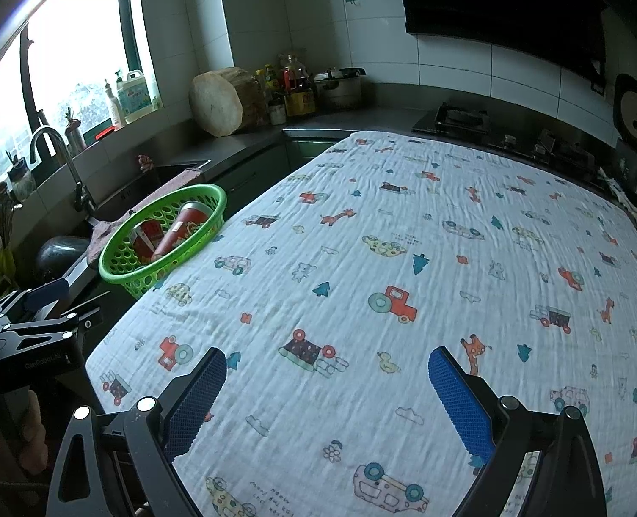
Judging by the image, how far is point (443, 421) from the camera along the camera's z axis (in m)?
0.141

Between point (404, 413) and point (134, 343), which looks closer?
point (404, 413)

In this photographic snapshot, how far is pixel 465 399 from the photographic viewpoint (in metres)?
0.069

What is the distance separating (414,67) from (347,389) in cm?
126.3

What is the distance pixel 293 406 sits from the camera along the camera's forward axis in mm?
169

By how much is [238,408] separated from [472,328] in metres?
0.206

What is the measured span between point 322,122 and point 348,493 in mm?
1004

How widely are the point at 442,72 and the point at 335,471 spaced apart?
1.307 metres

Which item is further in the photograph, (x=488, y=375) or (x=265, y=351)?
(x=265, y=351)

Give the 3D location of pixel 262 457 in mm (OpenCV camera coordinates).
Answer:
(-41, 138, 140)

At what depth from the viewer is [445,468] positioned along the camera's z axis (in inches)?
4.53

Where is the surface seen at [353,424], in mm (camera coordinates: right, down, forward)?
(24, 114, 153)

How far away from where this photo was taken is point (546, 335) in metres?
0.166

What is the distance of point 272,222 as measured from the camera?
355mm

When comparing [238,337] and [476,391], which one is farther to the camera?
[238,337]

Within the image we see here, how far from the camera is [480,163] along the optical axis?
44.9cm

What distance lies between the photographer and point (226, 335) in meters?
0.225
